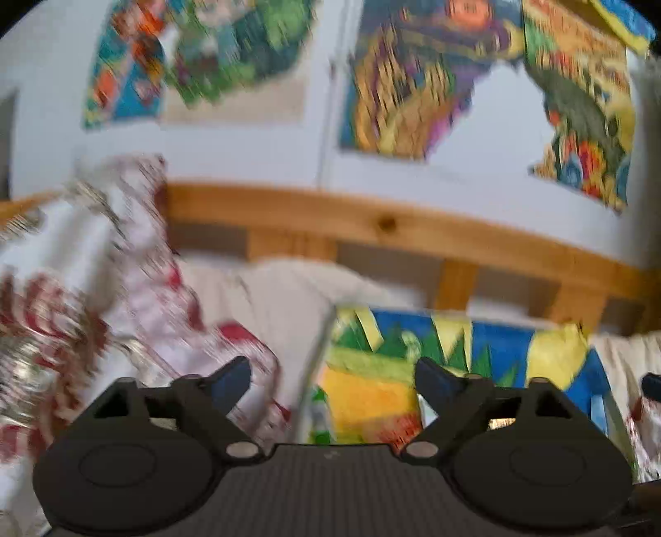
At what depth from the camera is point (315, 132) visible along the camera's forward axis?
15.50 inches

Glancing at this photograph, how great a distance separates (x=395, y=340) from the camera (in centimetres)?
35.4

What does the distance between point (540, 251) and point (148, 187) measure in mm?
519

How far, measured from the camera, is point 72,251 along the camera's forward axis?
0.655 feet

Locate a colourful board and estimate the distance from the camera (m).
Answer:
(455, 351), 0.341 m

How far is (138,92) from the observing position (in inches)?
15.18

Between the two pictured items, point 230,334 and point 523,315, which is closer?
point 230,334

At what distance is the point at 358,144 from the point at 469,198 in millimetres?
176

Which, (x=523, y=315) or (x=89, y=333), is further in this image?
(x=523, y=315)

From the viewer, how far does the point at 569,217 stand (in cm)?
37.8

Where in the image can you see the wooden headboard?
(372, 219)

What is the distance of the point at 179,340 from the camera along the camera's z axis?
0.838ft

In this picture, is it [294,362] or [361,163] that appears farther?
[361,163]

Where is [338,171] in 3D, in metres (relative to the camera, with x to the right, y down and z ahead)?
(0.008, -0.163, 0.411)

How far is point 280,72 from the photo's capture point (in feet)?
1.190

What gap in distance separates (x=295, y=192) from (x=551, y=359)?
0.395 m

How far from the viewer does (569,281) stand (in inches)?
13.63

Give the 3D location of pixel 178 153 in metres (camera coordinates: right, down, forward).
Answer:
(-0.254, -0.220, 0.422)

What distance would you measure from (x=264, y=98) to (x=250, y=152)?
86 mm
